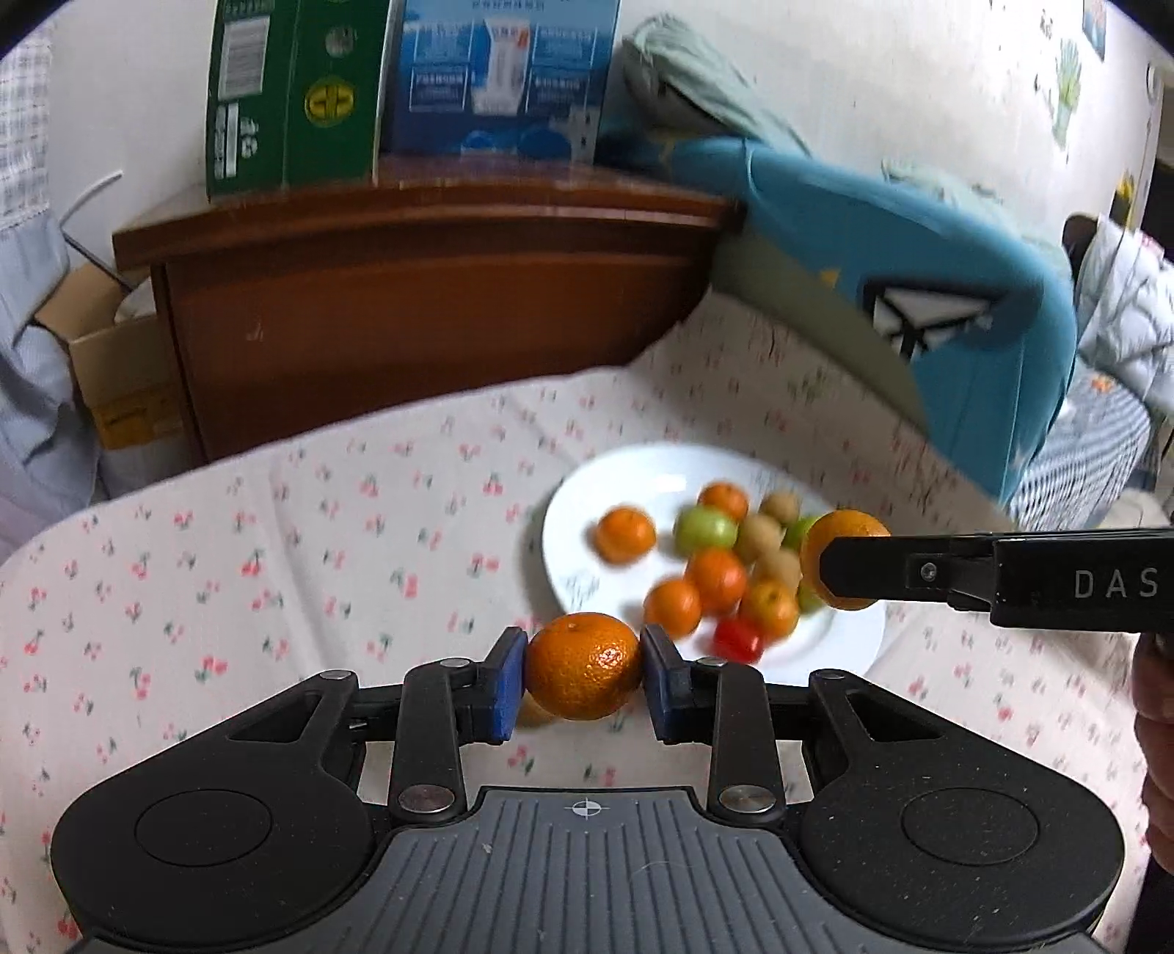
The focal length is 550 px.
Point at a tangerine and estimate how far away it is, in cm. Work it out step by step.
Position in the image: (585, 666)
Edges: (582, 613), (582, 721)
Size in pixels = 721 - 613 = 108 px
Physical size ≈ 2.8 cm
Depth = focal length × physical size / size in pixels = 550 × 2.8 / 108 = 14.3 cm
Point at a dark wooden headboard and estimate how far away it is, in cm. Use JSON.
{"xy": [440, 309], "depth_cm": 37.8}
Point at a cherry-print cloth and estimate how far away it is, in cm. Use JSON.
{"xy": [257, 558], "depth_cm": 25.9}
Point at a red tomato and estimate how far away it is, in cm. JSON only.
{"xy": [737, 637], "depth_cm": 25.0}
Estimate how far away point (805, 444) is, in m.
0.391
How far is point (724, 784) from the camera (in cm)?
6.4
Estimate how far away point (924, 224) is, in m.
0.277
